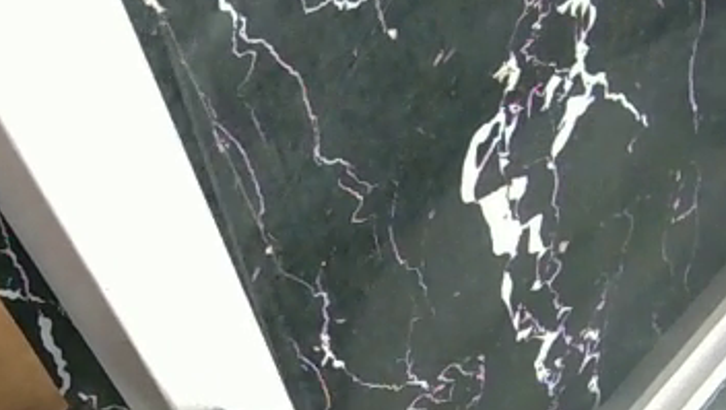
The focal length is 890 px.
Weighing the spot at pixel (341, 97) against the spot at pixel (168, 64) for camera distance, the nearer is the spot at pixel (168, 64).
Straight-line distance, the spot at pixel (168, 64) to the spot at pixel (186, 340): 1.7 inches.
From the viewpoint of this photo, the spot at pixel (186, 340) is 5.3 inches away.
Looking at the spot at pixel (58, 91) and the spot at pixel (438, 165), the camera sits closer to the spot at pixel (58, 91).
